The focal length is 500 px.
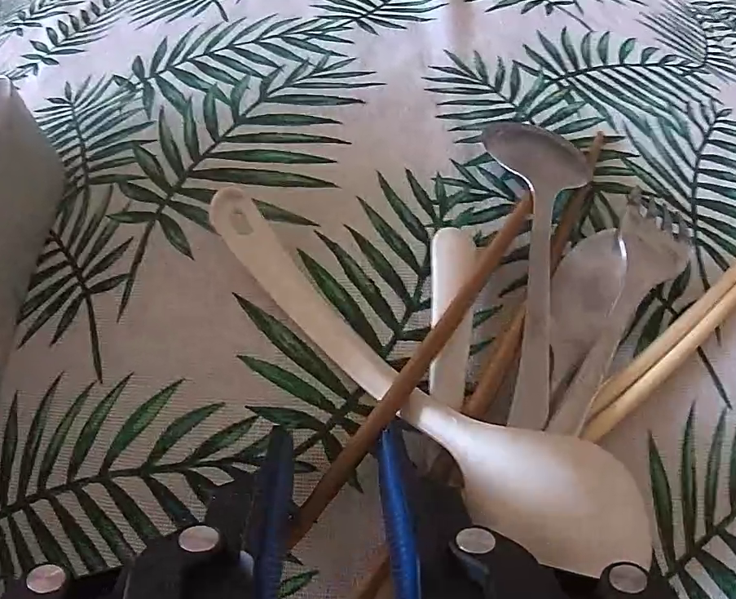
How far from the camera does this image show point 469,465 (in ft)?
0.371

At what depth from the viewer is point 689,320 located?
0.142m

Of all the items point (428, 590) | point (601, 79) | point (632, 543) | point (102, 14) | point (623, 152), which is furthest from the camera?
point (102, 14)

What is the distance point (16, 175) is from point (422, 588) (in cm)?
18.3

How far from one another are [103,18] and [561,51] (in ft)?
0.950

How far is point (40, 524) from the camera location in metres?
0.119

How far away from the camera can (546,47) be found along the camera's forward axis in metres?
0.225

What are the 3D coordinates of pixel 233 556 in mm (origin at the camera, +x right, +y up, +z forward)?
(-22, -43, 74)

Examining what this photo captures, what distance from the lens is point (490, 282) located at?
0.514 ft

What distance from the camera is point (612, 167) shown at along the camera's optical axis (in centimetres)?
18.3

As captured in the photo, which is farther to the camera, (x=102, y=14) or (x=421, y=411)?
(x=102, y=14)

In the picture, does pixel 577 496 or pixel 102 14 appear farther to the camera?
pixel 102 14

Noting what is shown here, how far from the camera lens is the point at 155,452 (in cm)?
13.2

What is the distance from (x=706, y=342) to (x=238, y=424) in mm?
155

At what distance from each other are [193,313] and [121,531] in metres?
0.072

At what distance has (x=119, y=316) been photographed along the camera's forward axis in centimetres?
15.4

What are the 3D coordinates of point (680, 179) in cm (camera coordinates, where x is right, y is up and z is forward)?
(13.4, 5.2, 18.1)

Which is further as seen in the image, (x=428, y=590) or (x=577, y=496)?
(x=577, y=496)

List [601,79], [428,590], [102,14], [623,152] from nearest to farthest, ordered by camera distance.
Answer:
[428,590]
[623,152]
[601,79]
[102,14]

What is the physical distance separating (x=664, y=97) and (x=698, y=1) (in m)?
0.189

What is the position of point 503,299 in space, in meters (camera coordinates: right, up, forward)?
(0.042, 0.000, 0.154)

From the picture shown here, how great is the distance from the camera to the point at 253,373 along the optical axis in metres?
0.144

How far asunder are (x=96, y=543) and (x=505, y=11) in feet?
1.008
